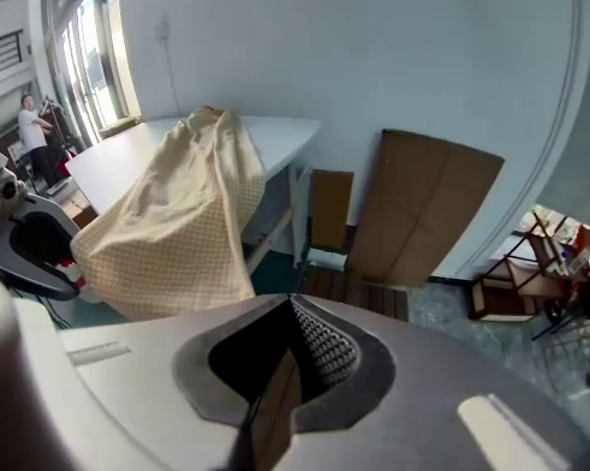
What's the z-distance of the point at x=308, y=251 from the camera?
1105 mm
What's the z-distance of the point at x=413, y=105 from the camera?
516 mm
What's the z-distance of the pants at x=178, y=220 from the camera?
196 mm
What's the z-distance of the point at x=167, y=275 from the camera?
188 mm
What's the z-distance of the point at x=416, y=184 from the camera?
718 mm
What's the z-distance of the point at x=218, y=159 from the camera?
288 mm
